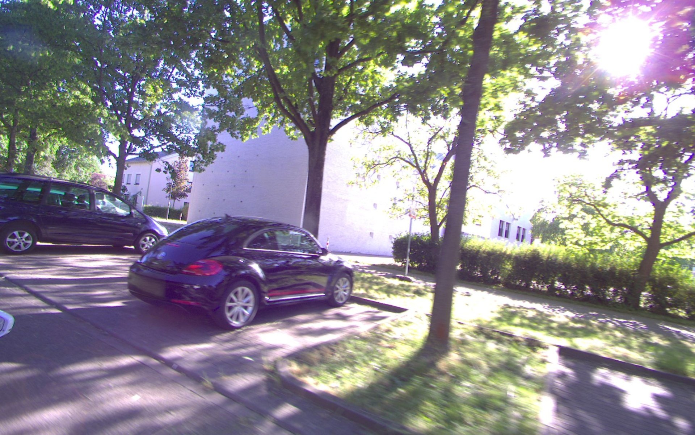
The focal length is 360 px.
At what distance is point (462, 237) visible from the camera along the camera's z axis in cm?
437

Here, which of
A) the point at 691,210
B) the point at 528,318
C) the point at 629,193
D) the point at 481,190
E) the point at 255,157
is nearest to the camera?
the point at 528,318

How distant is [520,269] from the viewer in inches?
600

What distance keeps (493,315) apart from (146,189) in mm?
49772

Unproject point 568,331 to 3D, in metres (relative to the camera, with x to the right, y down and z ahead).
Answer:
(4.56, 2.08, 7.42)

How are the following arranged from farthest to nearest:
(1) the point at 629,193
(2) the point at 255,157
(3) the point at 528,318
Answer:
(2) the point at 255,157
(1) the point at 629,193
(3) the point at 528,318

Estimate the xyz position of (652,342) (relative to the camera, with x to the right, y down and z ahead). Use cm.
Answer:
(613, 224, 722)

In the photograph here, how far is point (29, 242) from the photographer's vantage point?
8.08 m

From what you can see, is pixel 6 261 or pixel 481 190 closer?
pixel 6 261

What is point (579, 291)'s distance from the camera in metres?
14.2

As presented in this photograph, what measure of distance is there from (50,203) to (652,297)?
18.8 metres

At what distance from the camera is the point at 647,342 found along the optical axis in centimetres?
725

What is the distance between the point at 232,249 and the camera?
4.77m

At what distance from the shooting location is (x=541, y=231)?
151 feet

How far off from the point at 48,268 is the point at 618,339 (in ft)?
37.7

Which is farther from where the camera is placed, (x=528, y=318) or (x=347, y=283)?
(x=528, y=318)

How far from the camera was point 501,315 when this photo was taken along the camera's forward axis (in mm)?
8324

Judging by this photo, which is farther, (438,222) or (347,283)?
(438,222)

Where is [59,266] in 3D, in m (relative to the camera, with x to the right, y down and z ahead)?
(-5.88, 0.78, 7.26)

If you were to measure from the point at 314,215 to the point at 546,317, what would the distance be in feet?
22.5

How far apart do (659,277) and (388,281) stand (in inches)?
417

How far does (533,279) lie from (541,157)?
10388mm

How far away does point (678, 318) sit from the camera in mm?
12237
